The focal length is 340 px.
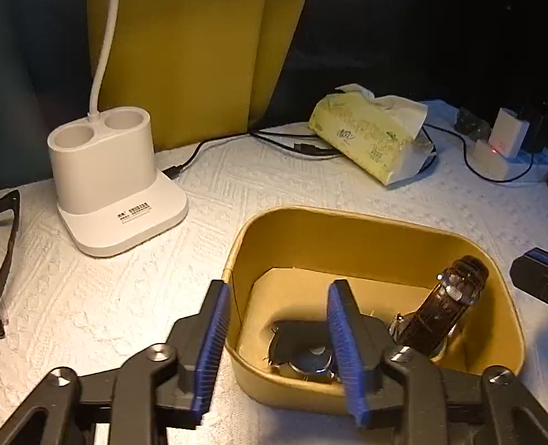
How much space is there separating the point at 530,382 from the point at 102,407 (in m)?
0.26

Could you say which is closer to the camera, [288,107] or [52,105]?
[52,105]

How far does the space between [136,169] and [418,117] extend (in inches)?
11.14

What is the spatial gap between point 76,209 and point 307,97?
1.092 feet

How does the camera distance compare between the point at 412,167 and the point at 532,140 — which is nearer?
the point at 412,167

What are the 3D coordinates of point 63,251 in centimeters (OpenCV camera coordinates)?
(-16.4, 2.5, 22.8)

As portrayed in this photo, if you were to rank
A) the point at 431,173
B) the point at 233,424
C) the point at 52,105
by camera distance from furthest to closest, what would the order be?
the point at 431,173, the point at 52,105, the point at 233,424

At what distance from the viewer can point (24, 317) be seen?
0.18 metres

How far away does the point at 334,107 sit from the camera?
35.4 centimetres

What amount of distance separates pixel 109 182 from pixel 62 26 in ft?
0.52

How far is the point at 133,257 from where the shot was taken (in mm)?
237

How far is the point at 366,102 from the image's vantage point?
1.139ft

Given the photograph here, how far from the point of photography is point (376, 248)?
0.729ft

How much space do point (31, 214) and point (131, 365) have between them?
260 mm

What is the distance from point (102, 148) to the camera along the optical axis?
0.753 ft

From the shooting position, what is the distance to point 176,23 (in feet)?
0.85

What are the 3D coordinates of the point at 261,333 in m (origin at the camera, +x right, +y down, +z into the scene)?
(-0.007, 0.067, 0.198)

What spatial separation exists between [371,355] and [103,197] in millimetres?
241

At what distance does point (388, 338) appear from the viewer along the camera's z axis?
0.294 feet

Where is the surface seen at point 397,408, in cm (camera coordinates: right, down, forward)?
(2.8, 4.4, 6.7)

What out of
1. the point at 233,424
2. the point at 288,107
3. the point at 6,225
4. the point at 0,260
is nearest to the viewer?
the point at 233,424

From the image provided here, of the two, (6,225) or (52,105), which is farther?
(52,105)

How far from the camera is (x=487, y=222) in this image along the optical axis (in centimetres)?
31.3
